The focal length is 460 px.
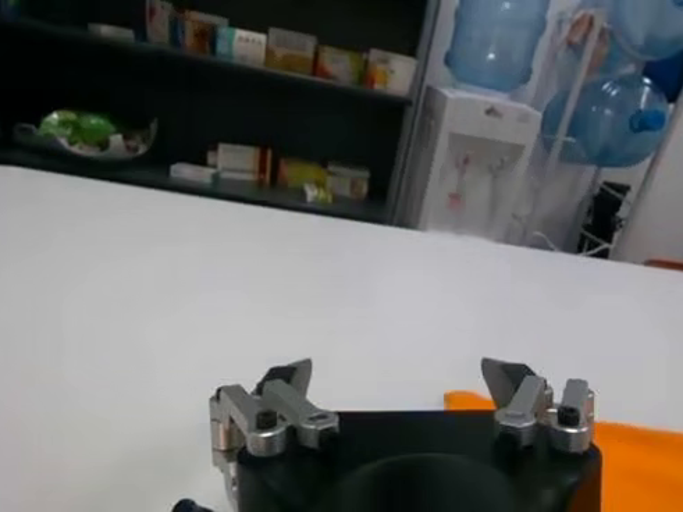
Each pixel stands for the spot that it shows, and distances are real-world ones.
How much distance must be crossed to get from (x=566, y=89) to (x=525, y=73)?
0.568 ft

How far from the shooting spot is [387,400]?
26.2 cm

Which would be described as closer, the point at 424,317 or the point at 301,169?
the point at 424,317

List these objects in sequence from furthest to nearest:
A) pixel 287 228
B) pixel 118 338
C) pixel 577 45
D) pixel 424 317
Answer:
pixel 577 45 → pixel 287 228 → pixel 424 317 → pixel 118 338

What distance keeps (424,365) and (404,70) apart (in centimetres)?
122.6

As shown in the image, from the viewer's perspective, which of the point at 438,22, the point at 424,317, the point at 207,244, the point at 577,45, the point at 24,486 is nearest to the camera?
the point at 24,486

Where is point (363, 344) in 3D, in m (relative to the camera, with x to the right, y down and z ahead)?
(0.016, 0.060, 0.308)

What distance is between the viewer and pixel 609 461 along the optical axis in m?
0.235

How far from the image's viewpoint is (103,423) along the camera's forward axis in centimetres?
22.4

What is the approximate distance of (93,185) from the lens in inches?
18.90

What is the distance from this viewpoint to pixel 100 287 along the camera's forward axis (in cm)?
32.5

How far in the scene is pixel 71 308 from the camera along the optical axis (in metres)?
0.300

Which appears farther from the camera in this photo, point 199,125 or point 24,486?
point 199,125

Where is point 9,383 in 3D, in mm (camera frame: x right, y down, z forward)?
(-164, 63, 239)

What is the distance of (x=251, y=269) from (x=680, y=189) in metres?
2.018

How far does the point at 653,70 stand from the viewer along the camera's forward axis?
4.342 feet

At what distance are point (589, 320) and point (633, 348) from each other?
42mm

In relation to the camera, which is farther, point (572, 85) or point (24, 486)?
point (572, 85)

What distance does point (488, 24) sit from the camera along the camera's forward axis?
1.259 m

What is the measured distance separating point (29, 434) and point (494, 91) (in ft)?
4.586

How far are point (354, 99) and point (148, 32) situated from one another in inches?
26.81

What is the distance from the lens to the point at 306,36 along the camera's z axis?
1444 mm

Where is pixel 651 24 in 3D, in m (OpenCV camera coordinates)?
(0.839, -0.627, 1.161)
